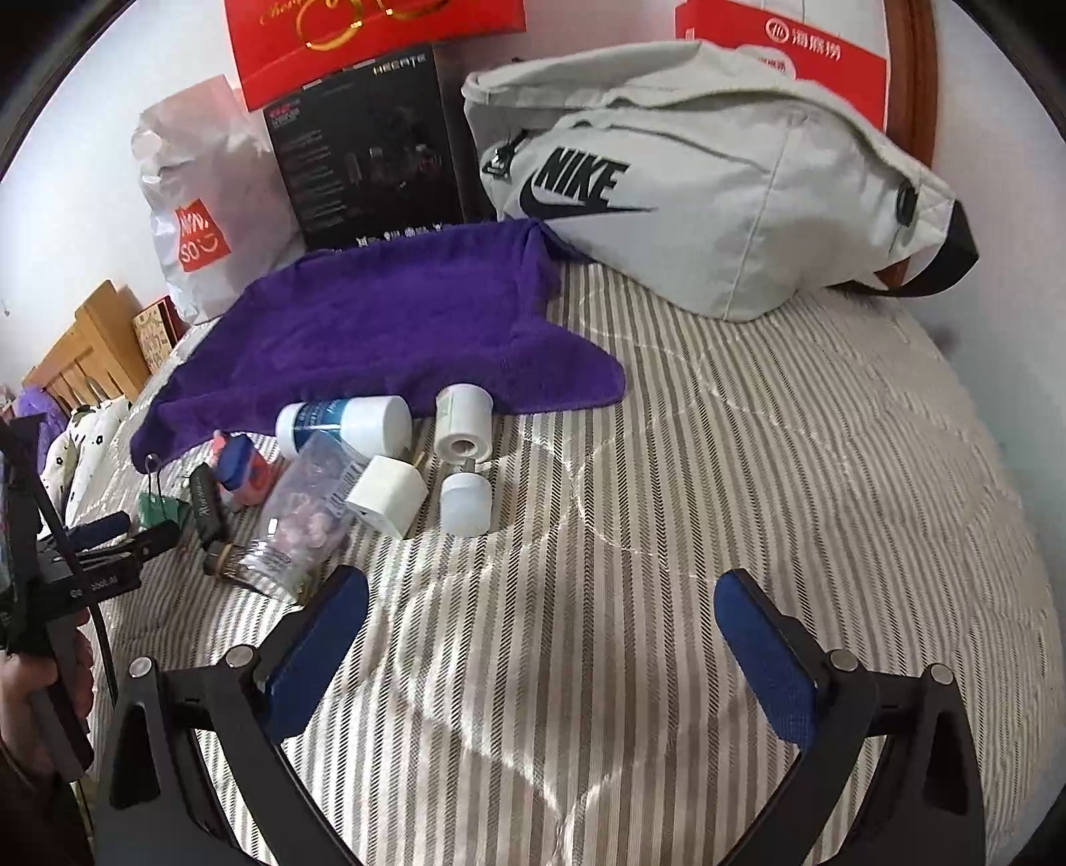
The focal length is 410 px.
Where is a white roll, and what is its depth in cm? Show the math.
Position in the image: (464, 407)
Edge pixels: (436, 423), (492, 424)
Span in pixels = sqrt((492 - 436)^2 + (424 - 423)^2) = 56 px
True span: about 2.7 cm
Distance from the camera = focal length * true span / span in pixels = 410 * 2.7 / 56 = 19.8 cm
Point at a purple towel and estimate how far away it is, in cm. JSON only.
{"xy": [408, 317], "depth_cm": 30.0}
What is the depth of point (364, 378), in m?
0.211
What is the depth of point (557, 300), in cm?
29.9
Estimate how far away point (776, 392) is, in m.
0.219
